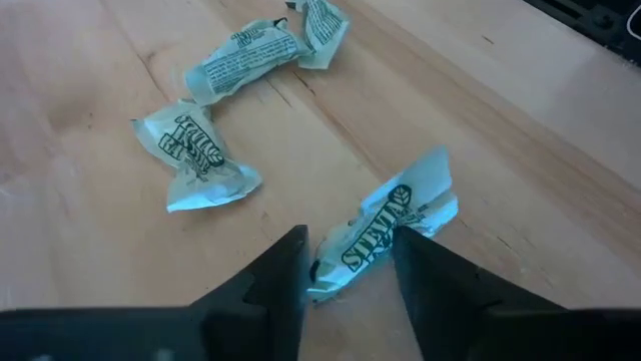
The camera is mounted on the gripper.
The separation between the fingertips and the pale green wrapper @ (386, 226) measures 13 millimeters.
